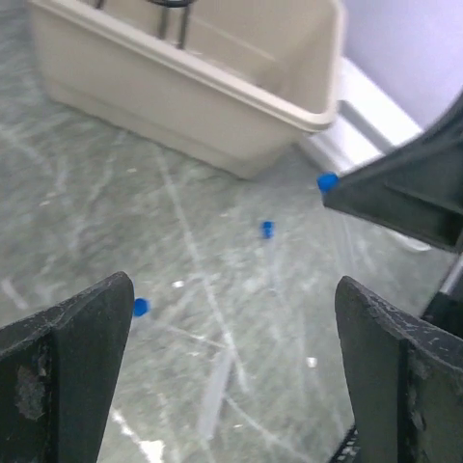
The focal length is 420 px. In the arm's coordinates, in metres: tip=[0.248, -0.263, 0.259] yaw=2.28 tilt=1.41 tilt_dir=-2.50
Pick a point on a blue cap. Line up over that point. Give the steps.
Blue cap: pixel (328, 178)
Where the gripper would land: (121, 385)
Error right in the picture ≈ 0.078 m
Error up in the picture ≈ 0.100 m
Picture right, in the arm's axes = (cos(yaw), sin(yaw)) = (cos(2.28), sin(2.28)) = (-0.651, 0.759)
Picture up, in the arm's axes = (-sin(yaw), cos(yaw)) = (-0.759, -0.651)
Move = error right · picture right + error up · picture up = 0.078 · (-0.651, 0.759) + 0.100 · (-0.759, -0.651) = (-0.127, -0.006) m
Target = tip + move = (0.248, -0.263) + (-0.127, -0.006) = (0.121, -0.269) m
Distance to move = √((-0.127)² + (-0.006)²) = 0.127 m
Lined up already (within 0.02 m)? 0.127 ≥ 0.02, so no
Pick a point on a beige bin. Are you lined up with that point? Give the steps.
Beige bin: pixel (224, 98)
Where the gripper would land: (121, 385)
Error right in the picture ≈ 0.032 m
Error up in the picture ≈ 0.222 m
Picture right, in the arm's axes = (cos(yaw), sin(yaw)) = (cos(2.28), sin(2.28)) = (-0.651, 0.759)
Picture up, in the arm's axes = (-sin(yaw), cos(yaw)) = (-0.759, -0.651)
Move = error right · picture right + error up · picture up = 0.032 · (-0.651, 0.759) + 0.222 · (-0.759, -0.651) = (-0.189, -0.120) m
Target = tip + move = (0.248, -0.263) + (-0.189, -0.120) = (0.059, -0.383) m
Distance to move = √((-0.189)² + (-0.120)²) = 0.224 m
Lined up (within 0.02 m)? 0.224 ≥ 0.02, so no
